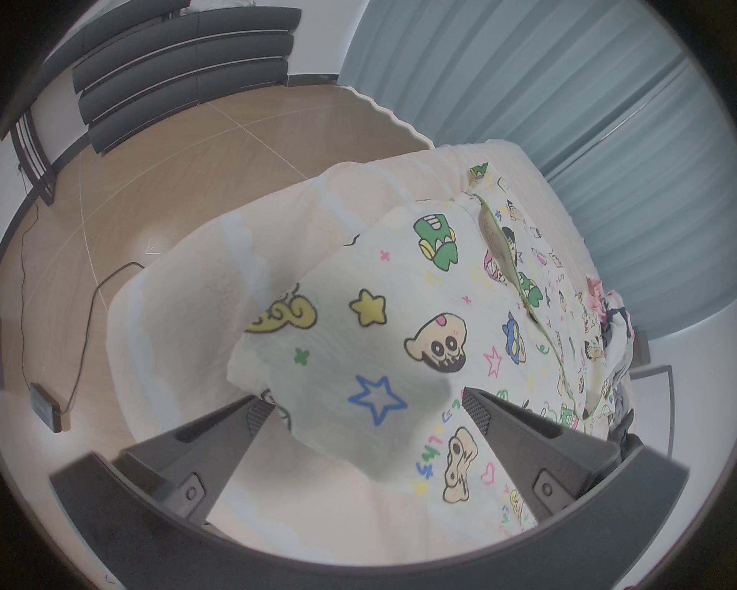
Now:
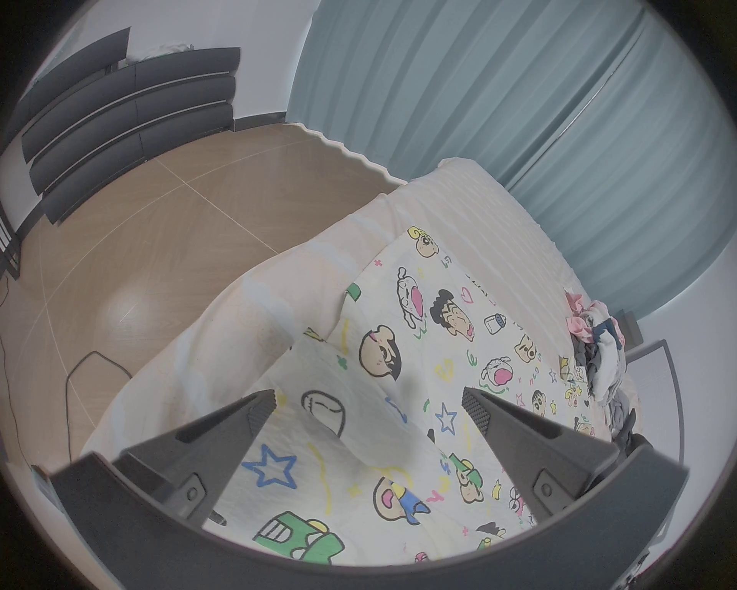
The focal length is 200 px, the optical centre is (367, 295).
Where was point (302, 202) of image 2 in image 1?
[351, 157]
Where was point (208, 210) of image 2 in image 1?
[263, 151]
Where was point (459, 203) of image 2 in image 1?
[504, 170]
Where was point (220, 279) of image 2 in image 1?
hidden
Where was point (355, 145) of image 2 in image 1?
[404, 114]
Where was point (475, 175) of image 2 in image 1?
[518, 157]
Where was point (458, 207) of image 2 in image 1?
[503, 172]
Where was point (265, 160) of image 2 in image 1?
[317, 116]
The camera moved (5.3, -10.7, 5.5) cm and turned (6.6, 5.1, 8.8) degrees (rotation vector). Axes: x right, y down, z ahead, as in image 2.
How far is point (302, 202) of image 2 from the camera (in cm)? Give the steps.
Match in image 1: (351, 157)
Lens distortion: too large to triangulate
Estimated depth ≈ 82.0 cm
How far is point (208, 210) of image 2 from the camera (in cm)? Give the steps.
Match in image 1: (263, 151)
Lens distortion: too large to triangulate
Estimated depth ≈ 61.5 cm
